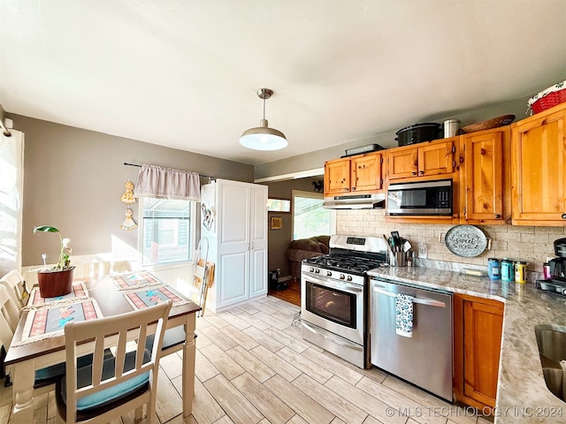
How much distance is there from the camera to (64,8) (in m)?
1.20

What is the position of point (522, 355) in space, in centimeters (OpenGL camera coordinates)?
(95, -57, -90)

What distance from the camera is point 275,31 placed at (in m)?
1.31

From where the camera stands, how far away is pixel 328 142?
3273 millimetres

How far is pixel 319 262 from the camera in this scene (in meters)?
2.70

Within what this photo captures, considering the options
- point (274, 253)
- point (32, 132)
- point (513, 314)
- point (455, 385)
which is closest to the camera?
point (513, 314)

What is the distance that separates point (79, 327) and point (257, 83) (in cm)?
189

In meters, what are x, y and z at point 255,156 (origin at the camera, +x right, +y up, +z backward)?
(-0.50, 1.00, -4.12)

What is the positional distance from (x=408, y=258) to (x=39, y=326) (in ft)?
10.2

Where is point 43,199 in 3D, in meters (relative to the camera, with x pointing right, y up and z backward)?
(-2.78, 0.15, -2.65)

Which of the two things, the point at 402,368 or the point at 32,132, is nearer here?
the point at 402,368

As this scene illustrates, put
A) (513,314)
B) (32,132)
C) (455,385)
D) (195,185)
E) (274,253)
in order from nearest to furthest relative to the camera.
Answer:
1. (513,314)
2. (455,385)
3. (32,132)
4. (195,185)
5. (274,253)

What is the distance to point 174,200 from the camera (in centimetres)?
367

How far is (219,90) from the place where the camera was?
1.95m

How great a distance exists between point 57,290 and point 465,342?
3.25m

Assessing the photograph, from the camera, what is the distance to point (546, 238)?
1.93 m

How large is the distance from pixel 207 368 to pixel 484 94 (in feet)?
11.6

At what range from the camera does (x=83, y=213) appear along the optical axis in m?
2.90

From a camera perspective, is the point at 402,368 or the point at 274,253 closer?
the point at 402,368

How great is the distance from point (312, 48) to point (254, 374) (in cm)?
270

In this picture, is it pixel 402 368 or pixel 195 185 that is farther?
pixel 195 185

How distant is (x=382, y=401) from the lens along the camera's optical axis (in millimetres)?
1857

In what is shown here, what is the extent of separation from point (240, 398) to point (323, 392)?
70 cm
